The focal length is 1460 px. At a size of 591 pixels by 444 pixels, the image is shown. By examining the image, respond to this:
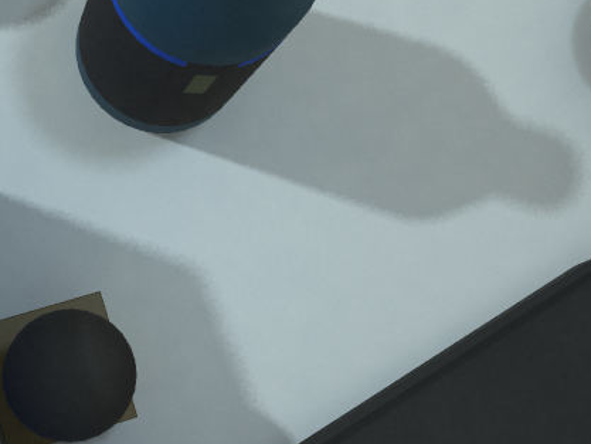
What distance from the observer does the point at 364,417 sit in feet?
1.93

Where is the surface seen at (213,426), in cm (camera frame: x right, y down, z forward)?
(-3.3, 8.1, 57.7)

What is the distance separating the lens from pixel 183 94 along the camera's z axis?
516 mm

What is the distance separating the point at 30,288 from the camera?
1.860 feet

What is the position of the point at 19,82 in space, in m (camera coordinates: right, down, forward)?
(-0.109, -0.055, 0.576)

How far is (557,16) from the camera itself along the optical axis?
2.083 feet

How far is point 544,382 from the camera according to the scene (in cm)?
60.9

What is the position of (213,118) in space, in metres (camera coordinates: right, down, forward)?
(-0.033, -0.042, 0.593)

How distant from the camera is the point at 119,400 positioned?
45.8 cm

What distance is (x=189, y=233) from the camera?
58.5cm

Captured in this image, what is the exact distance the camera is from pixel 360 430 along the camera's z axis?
588 mm

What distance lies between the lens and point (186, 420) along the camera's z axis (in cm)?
57.5
